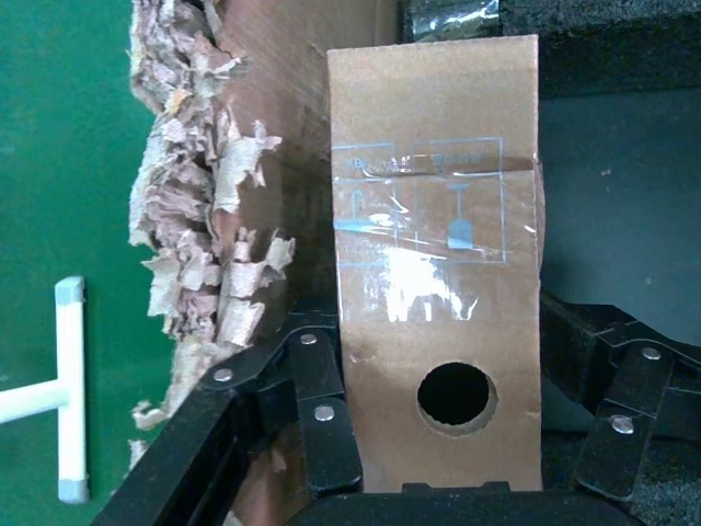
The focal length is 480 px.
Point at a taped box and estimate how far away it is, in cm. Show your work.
Location: (437, 275)
Edges: (337, 272), (540, 263)
Span in the image = √((540 − 337)² + (272 − 263)²) = 203 px
Physical span ≈ 5.3 cm
Depth = focal length × physical span / span in the image = 480 × 5.3 / 203 = 12.5 cm
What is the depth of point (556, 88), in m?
0.304
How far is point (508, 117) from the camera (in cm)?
12.1
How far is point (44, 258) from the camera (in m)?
0.378
